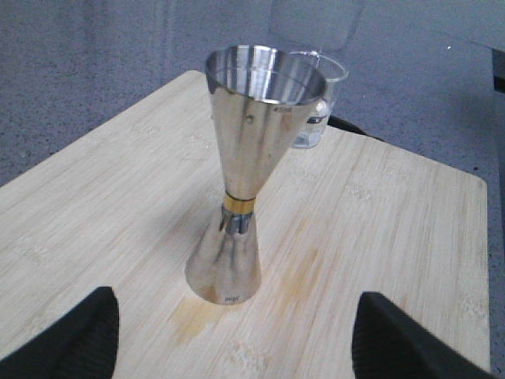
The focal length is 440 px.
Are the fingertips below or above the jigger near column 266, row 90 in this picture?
below

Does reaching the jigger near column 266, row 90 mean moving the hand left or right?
right

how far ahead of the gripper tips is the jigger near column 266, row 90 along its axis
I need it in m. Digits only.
0.09

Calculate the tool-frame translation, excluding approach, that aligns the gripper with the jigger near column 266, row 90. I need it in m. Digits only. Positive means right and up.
(0.01, 0.05)

